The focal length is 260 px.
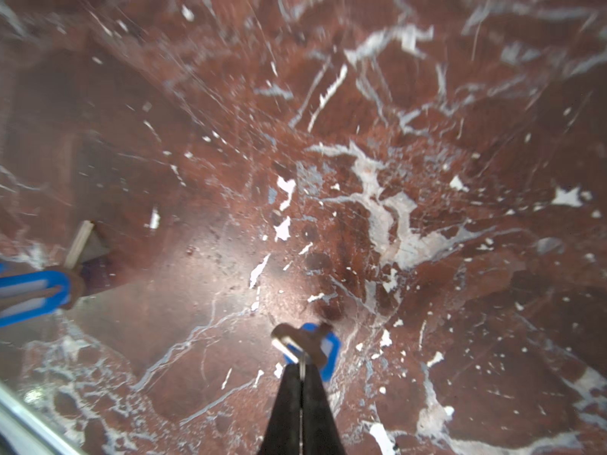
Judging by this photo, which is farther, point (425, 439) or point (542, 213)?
point (425, 439)

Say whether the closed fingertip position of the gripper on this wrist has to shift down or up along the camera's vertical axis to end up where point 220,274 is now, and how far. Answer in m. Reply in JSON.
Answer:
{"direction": "up", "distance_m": 0.024}

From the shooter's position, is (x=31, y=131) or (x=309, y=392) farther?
(x=31, y=131)

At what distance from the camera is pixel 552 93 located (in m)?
0.123

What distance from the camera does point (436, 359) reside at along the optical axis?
14.4 cm

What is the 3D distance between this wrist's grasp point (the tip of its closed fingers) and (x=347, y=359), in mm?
66

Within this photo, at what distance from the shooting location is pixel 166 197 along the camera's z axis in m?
0.158

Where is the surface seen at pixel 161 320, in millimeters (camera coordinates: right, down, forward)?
(-94, 58, 168)

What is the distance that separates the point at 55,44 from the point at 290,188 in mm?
174

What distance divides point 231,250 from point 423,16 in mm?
154

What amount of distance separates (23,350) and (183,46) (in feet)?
0.778

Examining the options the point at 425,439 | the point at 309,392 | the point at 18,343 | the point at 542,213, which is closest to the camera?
the point at 309,392

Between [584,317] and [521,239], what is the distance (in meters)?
0.048

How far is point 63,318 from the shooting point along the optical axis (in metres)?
0.180

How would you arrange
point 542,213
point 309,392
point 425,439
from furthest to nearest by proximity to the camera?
point 425,439, point 542,213, point 309,392

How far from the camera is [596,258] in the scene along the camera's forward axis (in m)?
0.127

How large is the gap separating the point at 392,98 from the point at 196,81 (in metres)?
0.110

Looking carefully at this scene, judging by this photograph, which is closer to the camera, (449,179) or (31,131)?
(449,179)

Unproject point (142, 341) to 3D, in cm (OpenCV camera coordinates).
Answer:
(-11.0, 7.2, 17.2)

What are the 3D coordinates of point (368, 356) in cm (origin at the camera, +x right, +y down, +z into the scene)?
(3.7, 7.0, 14.9)

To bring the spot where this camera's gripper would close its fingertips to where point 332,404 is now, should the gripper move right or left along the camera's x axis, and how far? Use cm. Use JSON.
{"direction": "right", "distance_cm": 1.9}

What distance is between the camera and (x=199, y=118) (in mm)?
150

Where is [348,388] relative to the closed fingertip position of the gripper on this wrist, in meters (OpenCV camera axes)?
(0.028, 0.038, 0.058)

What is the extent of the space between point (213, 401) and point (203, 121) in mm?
167

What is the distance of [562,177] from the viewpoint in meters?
0.126

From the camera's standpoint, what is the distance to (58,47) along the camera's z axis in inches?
6.27

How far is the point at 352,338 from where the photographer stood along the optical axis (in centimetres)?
14.9
